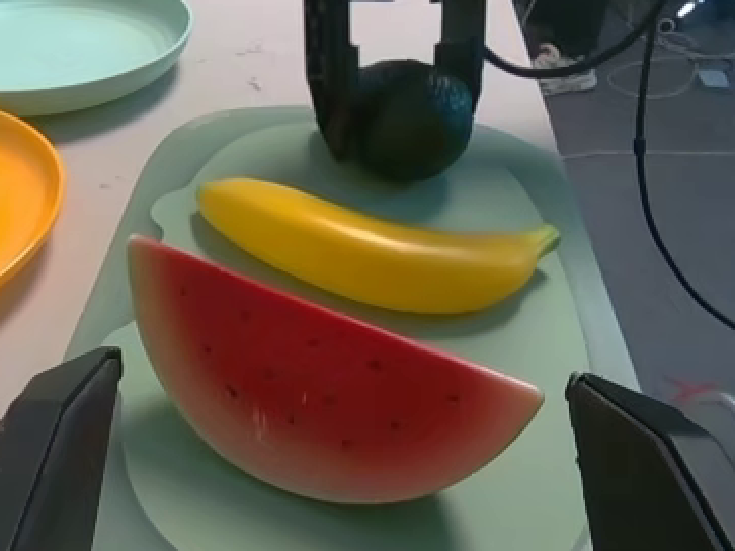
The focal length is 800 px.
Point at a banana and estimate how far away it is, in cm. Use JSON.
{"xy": [387, 264], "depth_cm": 32.7}
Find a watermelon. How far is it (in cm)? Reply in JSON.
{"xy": [339, 410], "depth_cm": 23.3}
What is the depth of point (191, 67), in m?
0.504
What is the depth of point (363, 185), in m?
0.404
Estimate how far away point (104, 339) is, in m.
0.314
